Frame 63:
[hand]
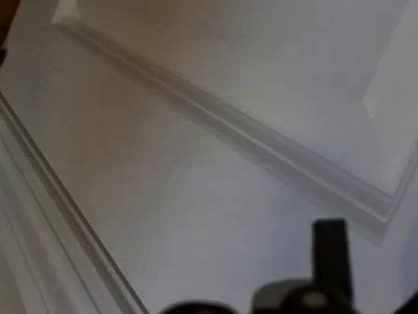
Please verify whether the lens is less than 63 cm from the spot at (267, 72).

yes

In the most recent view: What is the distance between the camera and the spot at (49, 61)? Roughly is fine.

77 cm

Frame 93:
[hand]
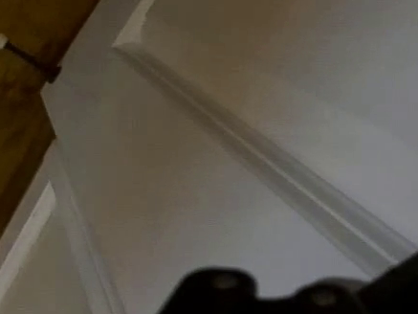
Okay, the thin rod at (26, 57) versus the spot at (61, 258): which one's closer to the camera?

the spot at (61, 258)

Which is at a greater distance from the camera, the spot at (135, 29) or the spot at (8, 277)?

the spot at (8, 277)

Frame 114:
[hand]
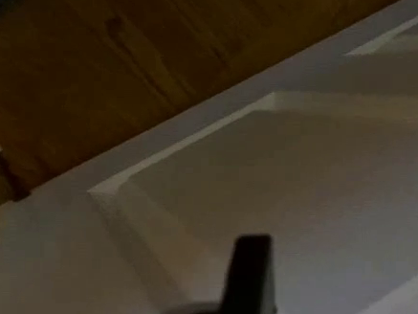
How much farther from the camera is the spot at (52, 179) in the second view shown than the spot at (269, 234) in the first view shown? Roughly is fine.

56 cm

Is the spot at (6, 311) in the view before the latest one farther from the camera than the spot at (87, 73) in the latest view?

no

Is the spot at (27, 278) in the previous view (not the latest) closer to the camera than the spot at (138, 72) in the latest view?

yes

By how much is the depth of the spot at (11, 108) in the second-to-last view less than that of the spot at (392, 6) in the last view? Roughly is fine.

17 cm

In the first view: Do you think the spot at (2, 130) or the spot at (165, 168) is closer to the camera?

the spot at (165, 168)

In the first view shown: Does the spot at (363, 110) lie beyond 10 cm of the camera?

yes

